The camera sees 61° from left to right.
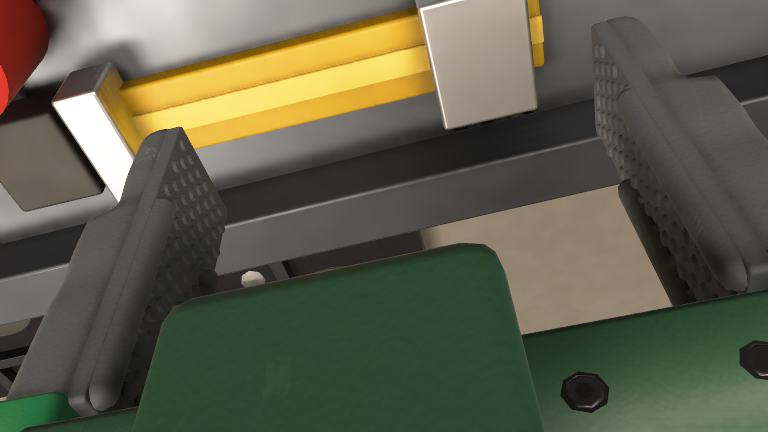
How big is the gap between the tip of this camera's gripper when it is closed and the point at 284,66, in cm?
12.5

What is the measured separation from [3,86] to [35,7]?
0.141 feet

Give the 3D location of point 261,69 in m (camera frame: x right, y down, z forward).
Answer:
(-0.050, -0.060, 0.268)

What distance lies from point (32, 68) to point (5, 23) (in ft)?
0.073

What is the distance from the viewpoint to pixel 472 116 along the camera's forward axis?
0.269m

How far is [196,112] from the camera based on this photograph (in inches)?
10.92

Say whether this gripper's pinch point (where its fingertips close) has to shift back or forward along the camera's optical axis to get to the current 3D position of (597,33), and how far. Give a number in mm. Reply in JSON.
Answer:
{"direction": "back", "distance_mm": 19}

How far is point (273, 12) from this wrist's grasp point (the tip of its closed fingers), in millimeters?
131

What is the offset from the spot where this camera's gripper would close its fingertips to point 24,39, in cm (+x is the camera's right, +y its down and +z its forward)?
(-13.6, -4.4, 8.7)

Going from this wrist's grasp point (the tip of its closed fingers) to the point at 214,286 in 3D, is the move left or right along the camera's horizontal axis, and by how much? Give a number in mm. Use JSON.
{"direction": "left", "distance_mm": 40}

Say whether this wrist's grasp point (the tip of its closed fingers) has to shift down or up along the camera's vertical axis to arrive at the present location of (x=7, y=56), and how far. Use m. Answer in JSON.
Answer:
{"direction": "up", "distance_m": 0.035}

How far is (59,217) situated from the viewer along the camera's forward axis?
1.069 feet

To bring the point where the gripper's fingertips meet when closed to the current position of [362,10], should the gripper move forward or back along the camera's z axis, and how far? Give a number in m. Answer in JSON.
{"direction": "forward", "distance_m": 0.108}

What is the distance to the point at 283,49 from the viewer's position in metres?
0.264

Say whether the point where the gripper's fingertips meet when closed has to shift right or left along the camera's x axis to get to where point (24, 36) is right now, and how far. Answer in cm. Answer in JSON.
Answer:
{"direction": "left", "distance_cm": 13.6}

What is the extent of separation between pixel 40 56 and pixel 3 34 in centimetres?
2.8

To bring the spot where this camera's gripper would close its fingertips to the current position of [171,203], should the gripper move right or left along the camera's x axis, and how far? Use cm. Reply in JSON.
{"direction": "left", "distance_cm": 4.5}

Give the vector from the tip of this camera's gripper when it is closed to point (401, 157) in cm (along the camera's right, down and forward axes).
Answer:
(0.6, -0.5, 14.2)

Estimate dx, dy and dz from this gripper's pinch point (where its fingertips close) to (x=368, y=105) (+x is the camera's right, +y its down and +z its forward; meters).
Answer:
(-0.009, -0.026, 0.125)

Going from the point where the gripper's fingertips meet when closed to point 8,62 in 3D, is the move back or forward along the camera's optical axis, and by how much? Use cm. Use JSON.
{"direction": "forward", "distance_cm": 7.5}
